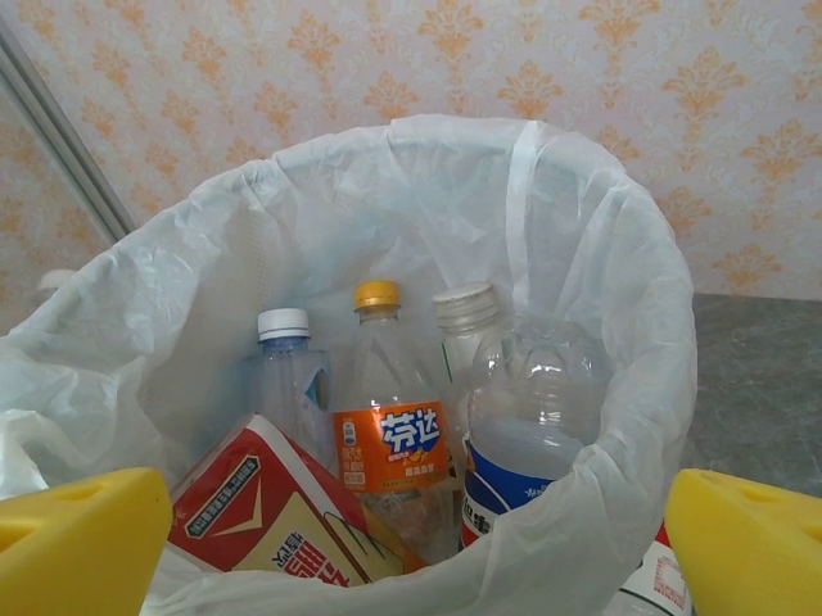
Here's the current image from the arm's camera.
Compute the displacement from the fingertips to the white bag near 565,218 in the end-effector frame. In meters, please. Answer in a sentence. The move that takes the tool tip to the white bag near 565,218, in its own frame, is 0.073 meters to the right, 0.003 meters up and 0.170 meters forward.
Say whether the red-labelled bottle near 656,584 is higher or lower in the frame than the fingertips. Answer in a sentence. In the frame, the red-labelled bottle near 656,584 appears lower than the fingertips.
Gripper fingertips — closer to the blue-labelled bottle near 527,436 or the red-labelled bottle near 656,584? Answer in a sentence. Of the red-labelled bottle near 656,584 and the blue-labelled bottle near 527,436, the fingertips are closer to the blue-labelled bottle.
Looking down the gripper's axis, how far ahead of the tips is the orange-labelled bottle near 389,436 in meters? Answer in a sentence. The forward offset of the orange-labelled bottle near 389,436 from the gripper's fingertips along the tool axis is 0.167 meters.
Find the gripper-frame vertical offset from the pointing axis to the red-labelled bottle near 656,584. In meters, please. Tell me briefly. It's 0.205 meters down in the gripper's frame.
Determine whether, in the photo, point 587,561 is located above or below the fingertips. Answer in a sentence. In the photo, point 587,561 is below the fingertips.
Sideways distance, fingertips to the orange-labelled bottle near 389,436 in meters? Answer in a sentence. Laterally, the orange-labelled bottle near 389,436 lies away from the gripper tips by 0.016 meters to the left.
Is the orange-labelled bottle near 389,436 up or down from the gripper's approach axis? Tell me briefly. The gripper should go down.
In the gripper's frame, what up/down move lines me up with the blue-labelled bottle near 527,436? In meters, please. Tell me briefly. Shift 0.093 meters down.
